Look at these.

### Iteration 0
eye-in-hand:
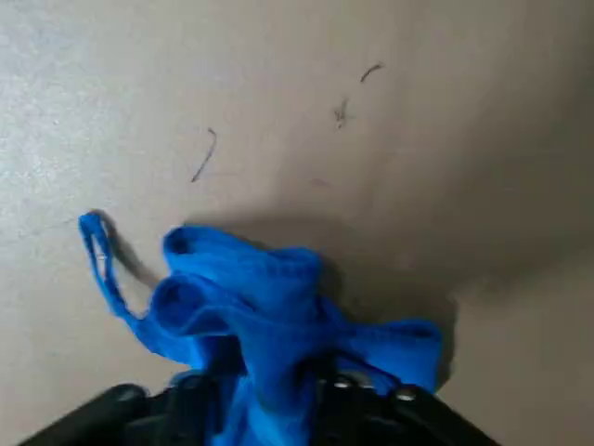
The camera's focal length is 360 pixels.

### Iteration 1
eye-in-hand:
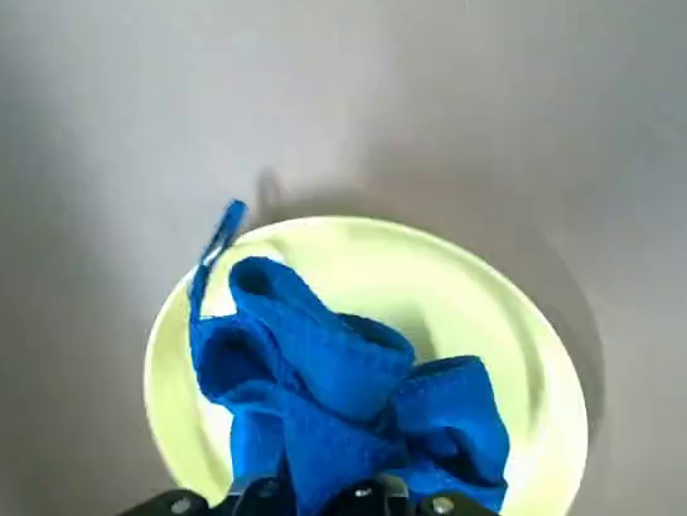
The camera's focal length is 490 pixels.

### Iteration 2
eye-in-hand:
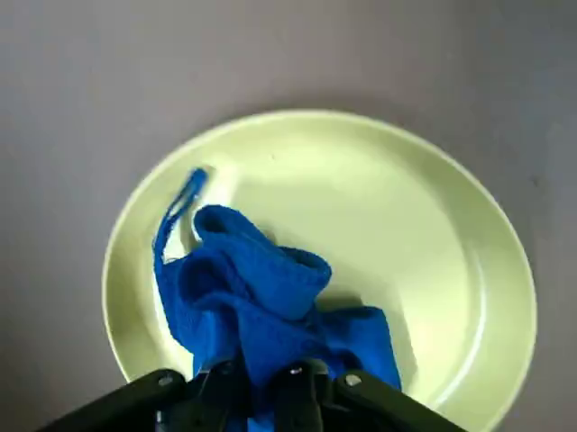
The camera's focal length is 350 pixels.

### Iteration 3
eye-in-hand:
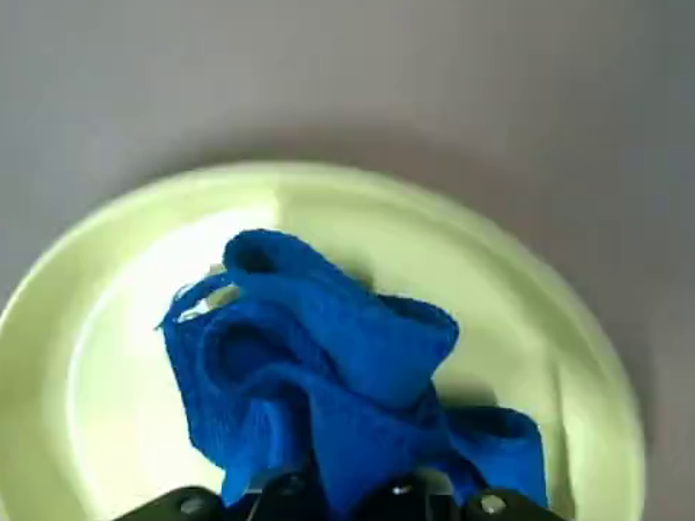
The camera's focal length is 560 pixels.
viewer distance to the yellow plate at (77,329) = 16.8 cm
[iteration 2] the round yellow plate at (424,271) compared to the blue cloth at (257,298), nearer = the blue cloth
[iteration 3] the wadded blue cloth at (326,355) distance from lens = 12.7 cm
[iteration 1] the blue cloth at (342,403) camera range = 11.5 cm
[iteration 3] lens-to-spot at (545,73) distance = 13.1 cm
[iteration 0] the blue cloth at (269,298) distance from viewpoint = 12.3 cm
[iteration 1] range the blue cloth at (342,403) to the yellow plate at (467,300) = 9.1 cm
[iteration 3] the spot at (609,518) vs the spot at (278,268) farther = the spot at (609,518)
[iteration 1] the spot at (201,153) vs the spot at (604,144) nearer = the spot at (604,144)
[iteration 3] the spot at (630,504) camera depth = 15.4 cm
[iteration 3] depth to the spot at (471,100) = 13.5 cm
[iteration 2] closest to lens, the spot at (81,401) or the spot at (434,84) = the spot at (434,84)
